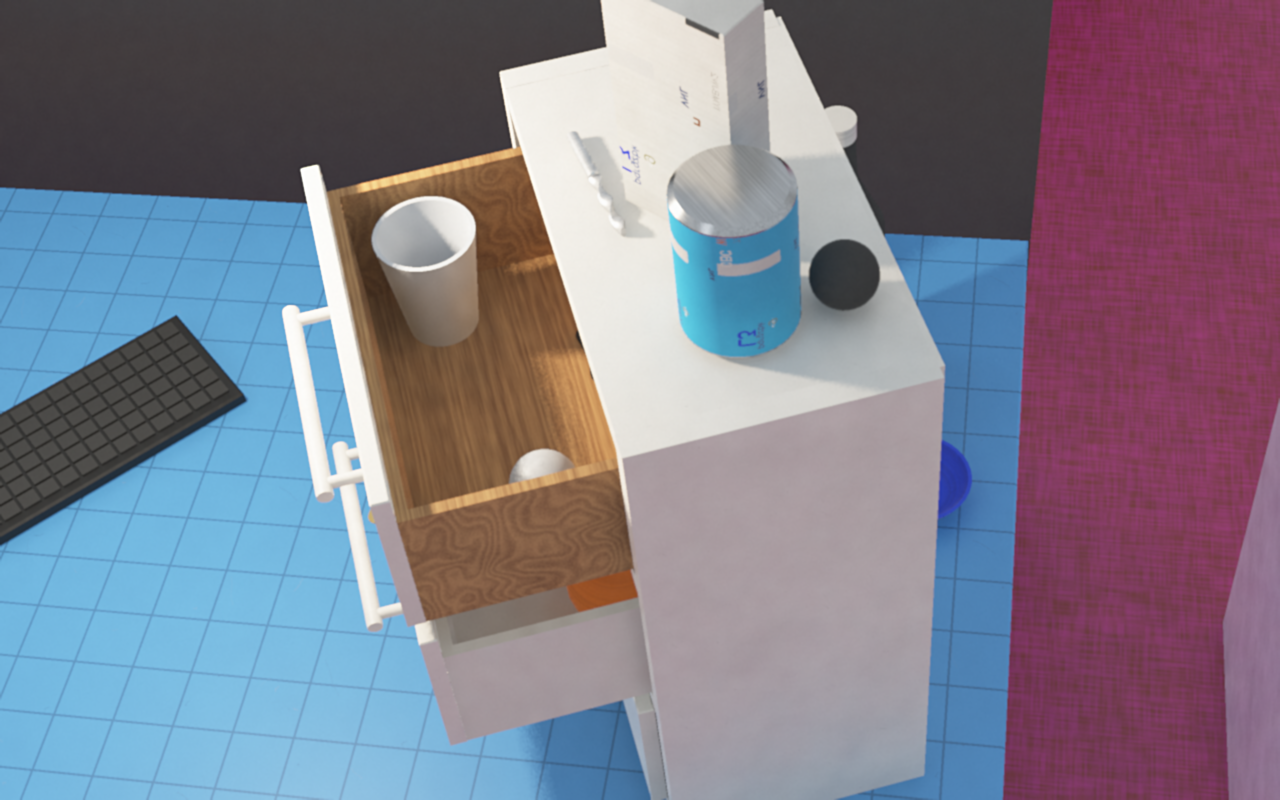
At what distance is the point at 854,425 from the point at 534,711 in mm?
344

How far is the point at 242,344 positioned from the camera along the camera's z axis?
1861 mm

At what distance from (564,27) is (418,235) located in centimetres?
70.5

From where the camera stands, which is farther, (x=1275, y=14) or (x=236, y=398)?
(x=1275, y=14)

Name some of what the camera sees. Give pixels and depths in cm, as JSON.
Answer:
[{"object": "can", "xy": [736, 250], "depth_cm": 110.5}, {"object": "box", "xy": [684, 85], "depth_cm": 115.0}]

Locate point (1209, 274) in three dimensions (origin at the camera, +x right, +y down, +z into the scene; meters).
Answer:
(0.758, -0.167, 2.649)

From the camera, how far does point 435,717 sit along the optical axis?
62.35 inches

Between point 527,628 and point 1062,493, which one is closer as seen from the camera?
point 527,628

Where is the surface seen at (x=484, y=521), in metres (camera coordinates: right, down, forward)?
(-0.094, 0.073, 1.198)

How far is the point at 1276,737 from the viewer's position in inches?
73.85

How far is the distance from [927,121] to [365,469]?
1.052 metres

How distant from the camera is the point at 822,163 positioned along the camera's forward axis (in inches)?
50.40

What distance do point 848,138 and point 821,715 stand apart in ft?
1.475

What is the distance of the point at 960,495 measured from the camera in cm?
166.0

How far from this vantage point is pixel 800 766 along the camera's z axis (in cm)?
145.6

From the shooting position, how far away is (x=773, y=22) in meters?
1.373

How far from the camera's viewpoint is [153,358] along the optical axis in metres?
1.836

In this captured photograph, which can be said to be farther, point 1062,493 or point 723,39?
point 1062,493
